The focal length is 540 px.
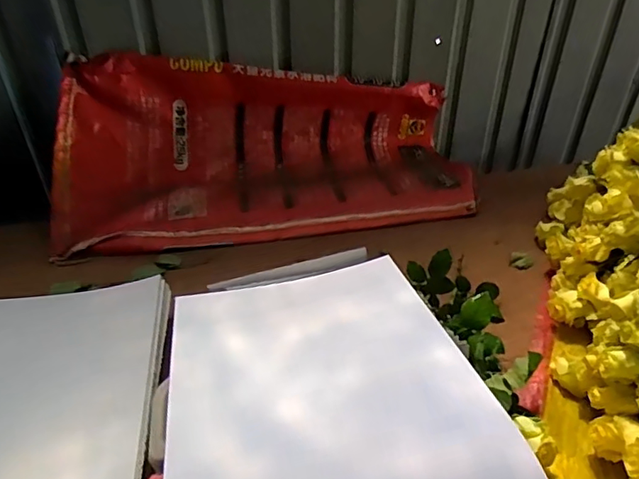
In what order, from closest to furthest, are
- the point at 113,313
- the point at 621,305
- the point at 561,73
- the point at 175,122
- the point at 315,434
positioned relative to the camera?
the point at 315,434 < the point at 621,305 < the point at 113,313 < the point at 175,122 < the point at 561,73

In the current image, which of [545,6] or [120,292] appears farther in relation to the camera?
[545,6]

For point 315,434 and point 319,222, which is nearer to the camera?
point 315,434

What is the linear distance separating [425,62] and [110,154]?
1.991ft

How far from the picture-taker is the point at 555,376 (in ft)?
1.965

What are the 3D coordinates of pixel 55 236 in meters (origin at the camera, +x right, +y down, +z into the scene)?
(-0.399, -0.005, 0.837)

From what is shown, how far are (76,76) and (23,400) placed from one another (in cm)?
56.2

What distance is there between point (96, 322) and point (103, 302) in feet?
0.101

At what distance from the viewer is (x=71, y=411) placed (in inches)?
20.77

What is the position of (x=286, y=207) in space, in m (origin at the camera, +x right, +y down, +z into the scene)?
(-0.055, -0.054, 0.909)

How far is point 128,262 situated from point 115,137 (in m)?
0.265

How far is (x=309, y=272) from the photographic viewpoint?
528mm

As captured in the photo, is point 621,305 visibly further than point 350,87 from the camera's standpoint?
No

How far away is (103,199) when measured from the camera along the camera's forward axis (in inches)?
35.06

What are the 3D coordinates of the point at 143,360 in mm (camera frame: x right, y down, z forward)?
(-187, 129, 582)

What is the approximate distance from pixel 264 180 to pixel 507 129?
596 millimetres

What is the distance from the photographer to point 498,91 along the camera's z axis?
44.29 inches

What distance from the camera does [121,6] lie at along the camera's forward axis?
2.870 feet

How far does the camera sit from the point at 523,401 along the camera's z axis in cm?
57.8

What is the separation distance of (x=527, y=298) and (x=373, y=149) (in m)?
0.481

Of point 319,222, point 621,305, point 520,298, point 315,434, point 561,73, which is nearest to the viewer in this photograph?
point 315,434

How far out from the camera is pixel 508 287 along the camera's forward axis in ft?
2.443

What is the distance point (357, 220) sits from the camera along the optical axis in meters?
0.867
